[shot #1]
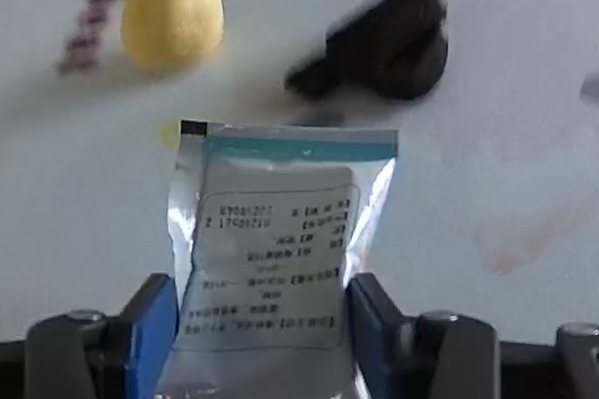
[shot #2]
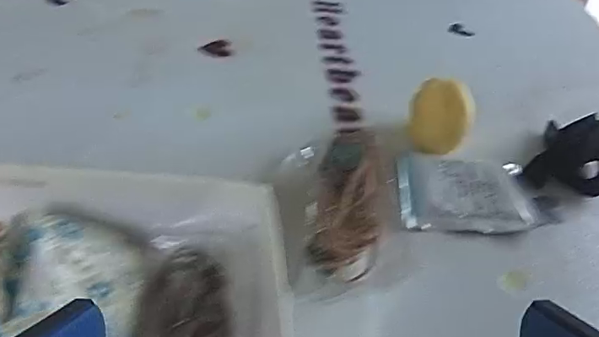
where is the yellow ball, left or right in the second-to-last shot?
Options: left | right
left

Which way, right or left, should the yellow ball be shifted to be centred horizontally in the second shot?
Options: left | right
left

